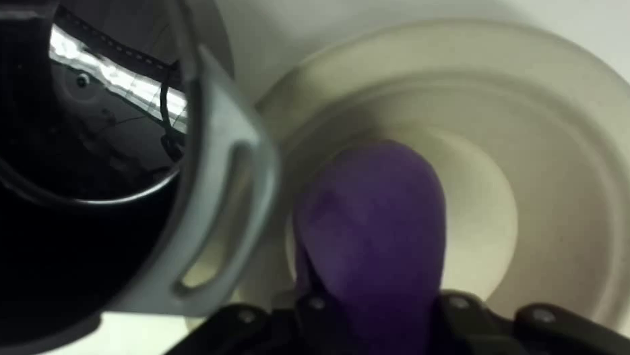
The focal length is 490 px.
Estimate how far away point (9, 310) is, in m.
0.126
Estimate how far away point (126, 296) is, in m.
0.108
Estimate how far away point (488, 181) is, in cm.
17.9
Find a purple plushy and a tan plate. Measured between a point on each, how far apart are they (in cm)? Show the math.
Purple plushy: at (376, 213), depth ~ 13.5 cm
Tan plate: at (591, 138), depth ~ 14.9 cm
Gap in the image plane ~ 7.1 cm
Depth gap = 14.9 - 13.5 = 1.4 cm
Straight-line distance = sqrt(gap in the image plane**2 + depth gap**2) = sqrt(7.1**2 + 1.4**2) = 7.2 cm
